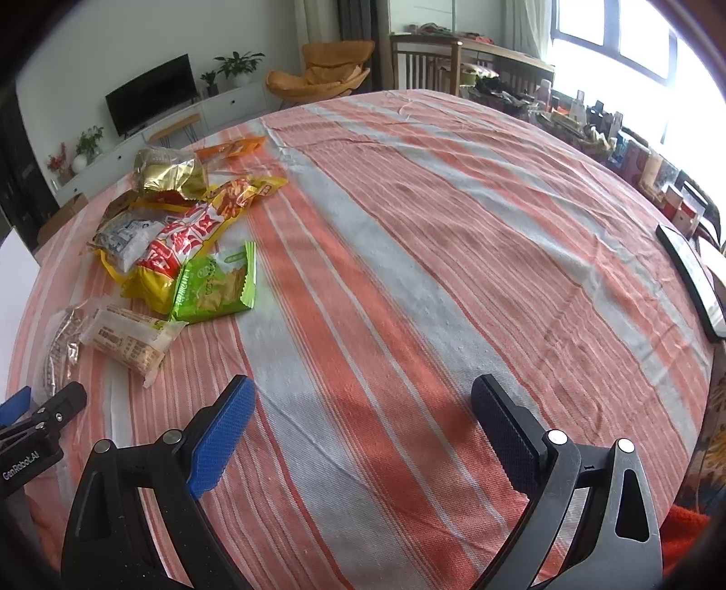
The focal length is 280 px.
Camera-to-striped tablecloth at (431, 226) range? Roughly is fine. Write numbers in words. Seven inches
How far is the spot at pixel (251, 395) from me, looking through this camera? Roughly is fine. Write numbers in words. Four inches
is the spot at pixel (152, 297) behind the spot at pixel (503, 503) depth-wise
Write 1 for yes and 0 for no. 1
